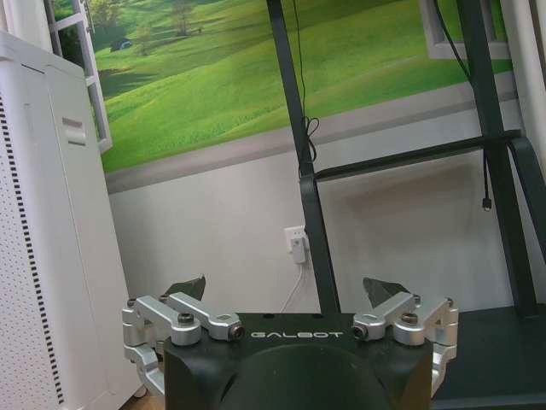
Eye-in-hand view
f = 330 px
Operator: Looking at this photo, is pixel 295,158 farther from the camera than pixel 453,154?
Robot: yes
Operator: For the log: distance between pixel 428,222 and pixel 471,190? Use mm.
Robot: 157
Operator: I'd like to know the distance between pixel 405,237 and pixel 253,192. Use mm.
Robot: 524
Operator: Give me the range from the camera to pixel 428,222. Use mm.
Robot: 1050
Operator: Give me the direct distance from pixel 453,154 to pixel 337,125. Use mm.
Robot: 373
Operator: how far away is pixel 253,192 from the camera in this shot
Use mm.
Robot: 1178
